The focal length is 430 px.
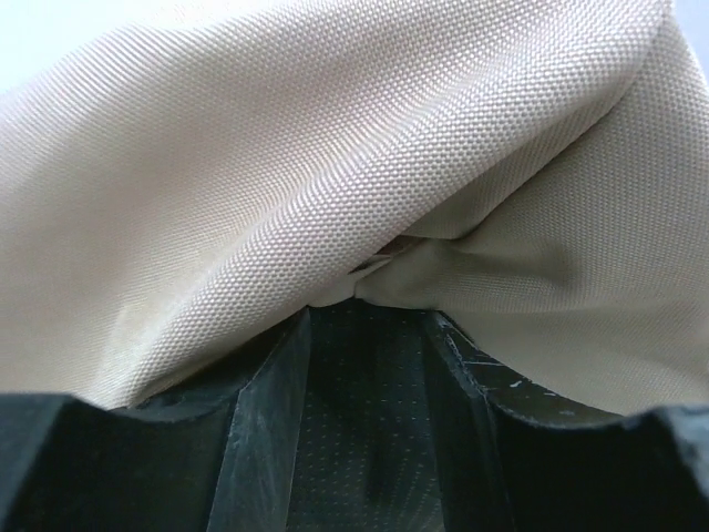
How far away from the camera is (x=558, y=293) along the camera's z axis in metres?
0.124

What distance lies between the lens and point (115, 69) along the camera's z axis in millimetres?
102

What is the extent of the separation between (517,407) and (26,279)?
0.449 feet

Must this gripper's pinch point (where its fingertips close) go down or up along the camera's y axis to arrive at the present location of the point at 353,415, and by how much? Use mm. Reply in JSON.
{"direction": "down", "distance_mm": 38}

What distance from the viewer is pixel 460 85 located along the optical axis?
89mm

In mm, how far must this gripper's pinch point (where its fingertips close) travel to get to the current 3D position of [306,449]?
61

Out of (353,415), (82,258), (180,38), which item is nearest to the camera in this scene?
(180,38)

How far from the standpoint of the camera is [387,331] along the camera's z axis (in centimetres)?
15.9

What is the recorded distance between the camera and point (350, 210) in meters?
0.086

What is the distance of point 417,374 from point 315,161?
0.093 m

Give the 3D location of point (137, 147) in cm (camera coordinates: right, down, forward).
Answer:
(-5.7, -3.1, 11.1)

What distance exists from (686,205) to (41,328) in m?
0.178

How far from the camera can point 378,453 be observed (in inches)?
6.73

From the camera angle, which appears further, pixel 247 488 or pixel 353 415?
pixel 353 415

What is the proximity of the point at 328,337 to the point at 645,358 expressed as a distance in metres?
0.104

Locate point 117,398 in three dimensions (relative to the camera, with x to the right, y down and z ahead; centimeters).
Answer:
(-5.0, 2.7, 8.8)

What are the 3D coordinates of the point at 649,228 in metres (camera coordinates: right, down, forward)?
(0.071, -0.009, 0.105)

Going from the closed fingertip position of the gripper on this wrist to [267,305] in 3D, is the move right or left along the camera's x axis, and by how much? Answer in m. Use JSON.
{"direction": "left", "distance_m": 0.019}

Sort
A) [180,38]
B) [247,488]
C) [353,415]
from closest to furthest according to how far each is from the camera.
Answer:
[247,488] < [180,38] < [353,415]

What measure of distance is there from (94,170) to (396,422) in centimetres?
13.2

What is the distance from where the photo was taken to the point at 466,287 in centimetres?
13.2

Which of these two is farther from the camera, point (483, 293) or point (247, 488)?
point (483, 293)

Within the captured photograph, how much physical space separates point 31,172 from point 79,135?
0.018 metres

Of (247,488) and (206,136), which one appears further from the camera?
(206,136)

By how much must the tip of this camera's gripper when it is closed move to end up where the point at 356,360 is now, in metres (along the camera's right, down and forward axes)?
(-0.002, 0.016, 0.013)

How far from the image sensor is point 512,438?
55 millimetres

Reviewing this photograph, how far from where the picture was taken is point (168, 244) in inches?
4.70
